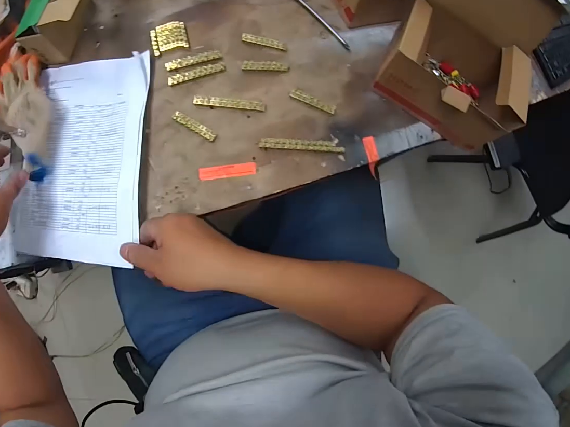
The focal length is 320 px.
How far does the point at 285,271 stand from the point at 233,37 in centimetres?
32.3

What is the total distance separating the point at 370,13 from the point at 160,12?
12.62 inches

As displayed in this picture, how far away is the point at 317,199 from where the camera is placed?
55.1 cm

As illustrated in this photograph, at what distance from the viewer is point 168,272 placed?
0.308m

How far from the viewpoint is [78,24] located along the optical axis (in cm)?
38.0

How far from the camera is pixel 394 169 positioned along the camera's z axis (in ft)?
3.313

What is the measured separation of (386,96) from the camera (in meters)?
0.417

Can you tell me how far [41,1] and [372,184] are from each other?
626 mm

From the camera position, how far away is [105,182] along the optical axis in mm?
362

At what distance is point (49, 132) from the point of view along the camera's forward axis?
1.194 ft

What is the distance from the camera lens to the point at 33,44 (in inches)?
12.59

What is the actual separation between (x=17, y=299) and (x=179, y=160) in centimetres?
112.0

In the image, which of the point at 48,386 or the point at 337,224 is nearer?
the point at 48,386

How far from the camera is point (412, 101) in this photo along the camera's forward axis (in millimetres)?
387

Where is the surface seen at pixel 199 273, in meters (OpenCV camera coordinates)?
(-0.083, 0.061, 0.306)

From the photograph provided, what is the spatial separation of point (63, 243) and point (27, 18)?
32.6 centimetres

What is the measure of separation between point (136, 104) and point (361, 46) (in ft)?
1.093

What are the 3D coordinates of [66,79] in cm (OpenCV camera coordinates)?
(-32.3, -19.7, 36.7)

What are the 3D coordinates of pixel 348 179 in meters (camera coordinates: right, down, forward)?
(0.113, -0.057, 0.558)
